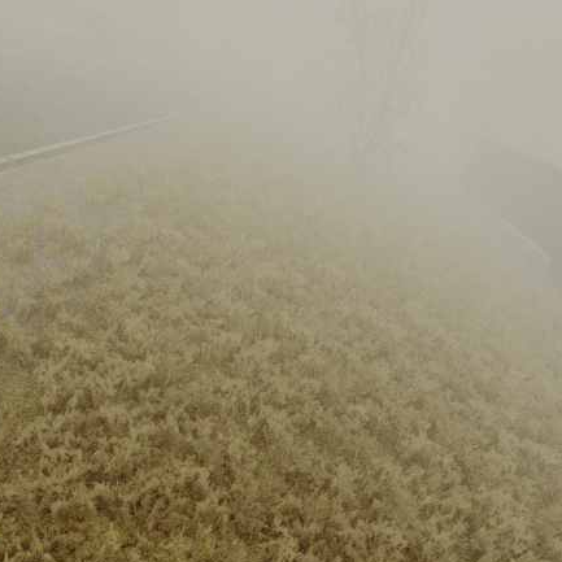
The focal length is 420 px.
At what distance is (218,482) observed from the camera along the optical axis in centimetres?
580

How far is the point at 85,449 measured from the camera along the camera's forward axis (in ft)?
18.3

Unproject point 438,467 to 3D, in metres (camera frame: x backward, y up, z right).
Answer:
(-6.92, -3.19, 2.71)

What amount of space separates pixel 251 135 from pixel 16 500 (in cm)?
2283

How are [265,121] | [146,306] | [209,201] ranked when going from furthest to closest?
1. [265,121]
2. [209,201]
3. [146,306]

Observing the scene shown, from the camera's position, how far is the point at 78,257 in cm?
886

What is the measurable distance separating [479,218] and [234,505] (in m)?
27.1

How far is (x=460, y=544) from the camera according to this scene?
582cm

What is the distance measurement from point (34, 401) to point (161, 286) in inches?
132

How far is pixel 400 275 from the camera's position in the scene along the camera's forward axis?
45.8 ft

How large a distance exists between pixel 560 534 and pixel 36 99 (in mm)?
19508

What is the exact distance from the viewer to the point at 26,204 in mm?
10017

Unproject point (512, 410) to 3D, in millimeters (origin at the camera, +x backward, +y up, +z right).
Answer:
(-8386, -2769, 4949)

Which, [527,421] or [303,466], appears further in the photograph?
[527,421]

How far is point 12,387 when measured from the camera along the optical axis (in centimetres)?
617

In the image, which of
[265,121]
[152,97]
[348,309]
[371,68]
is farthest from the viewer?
[371,68]

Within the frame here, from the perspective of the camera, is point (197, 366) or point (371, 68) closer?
point (197, 366)

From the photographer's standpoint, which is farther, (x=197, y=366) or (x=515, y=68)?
(x=515, y=68)

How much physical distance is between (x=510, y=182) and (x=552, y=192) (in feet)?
14.7

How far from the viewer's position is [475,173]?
1150 inches
